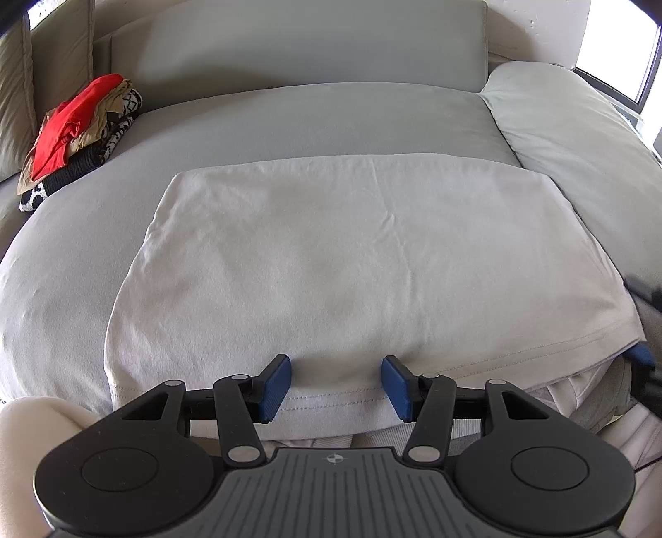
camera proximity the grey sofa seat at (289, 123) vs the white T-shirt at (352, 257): the white T-shirt
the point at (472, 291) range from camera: 18.9 cm
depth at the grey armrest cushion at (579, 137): 29.2 cm
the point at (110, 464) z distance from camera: 4.6 cm
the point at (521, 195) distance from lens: 26.5 cm
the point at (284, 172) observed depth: 27.9 cm
